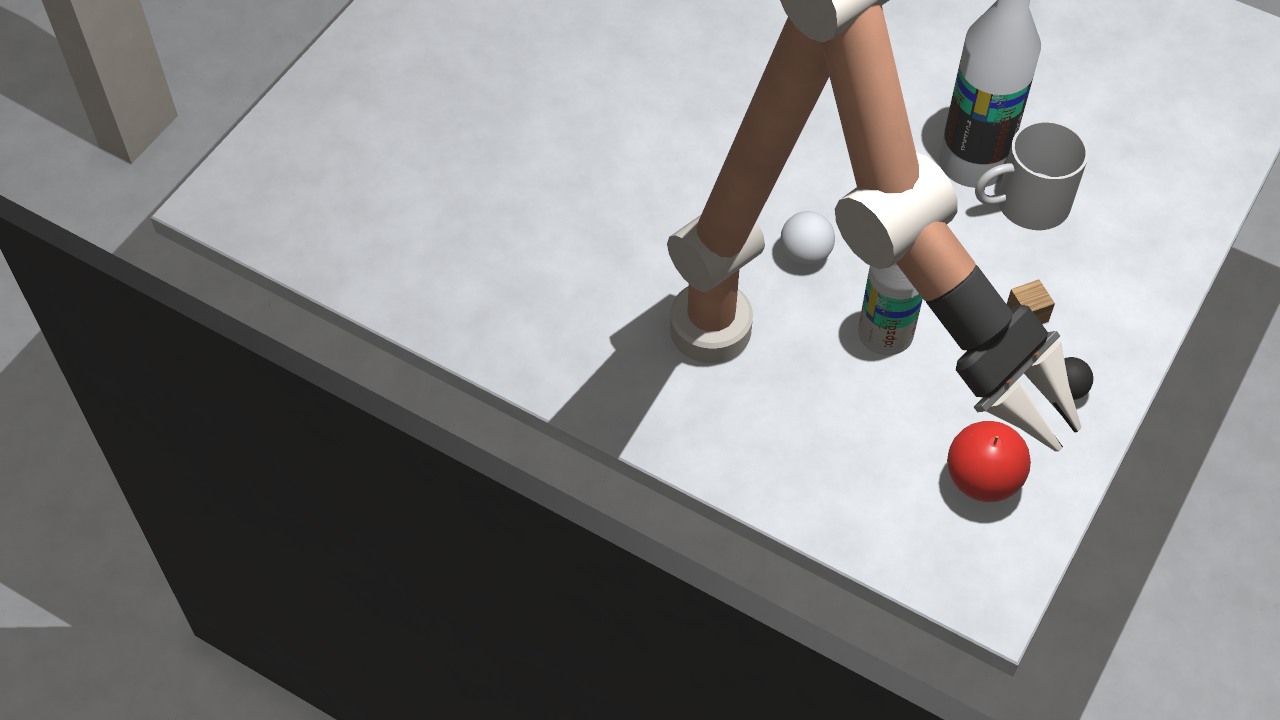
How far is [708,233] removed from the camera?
1.634 metres

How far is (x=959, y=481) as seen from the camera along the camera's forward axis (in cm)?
167.5

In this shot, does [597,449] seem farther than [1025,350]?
Yes

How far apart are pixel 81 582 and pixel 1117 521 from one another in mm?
1487

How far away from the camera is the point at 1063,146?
6.153ft

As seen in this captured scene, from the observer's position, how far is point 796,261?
1.838m

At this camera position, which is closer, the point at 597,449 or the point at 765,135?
the point at 765,135

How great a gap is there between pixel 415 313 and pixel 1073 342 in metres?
0.675

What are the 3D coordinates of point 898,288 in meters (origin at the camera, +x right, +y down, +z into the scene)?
(0.249, -0.069, 1.703)

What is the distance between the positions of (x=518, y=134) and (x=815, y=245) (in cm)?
36.9

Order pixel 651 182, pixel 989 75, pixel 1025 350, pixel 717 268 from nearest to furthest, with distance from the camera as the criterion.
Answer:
pixel 1025 350
pixel 717 268
pixel 989 75
pixel 651 182

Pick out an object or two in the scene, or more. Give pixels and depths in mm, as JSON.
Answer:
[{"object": "ball", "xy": [807, 238], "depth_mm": 1817}, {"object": "cube", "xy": [1033, 298], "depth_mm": 1799}]

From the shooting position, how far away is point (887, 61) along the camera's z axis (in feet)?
4.242

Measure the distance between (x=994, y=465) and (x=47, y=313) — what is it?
946mm

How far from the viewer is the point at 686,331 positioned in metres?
1.773

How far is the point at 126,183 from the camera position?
290.4cm

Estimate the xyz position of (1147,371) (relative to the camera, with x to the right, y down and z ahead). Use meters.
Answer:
(0.513, 0.012, 1.790)

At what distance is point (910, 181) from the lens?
132.6cm
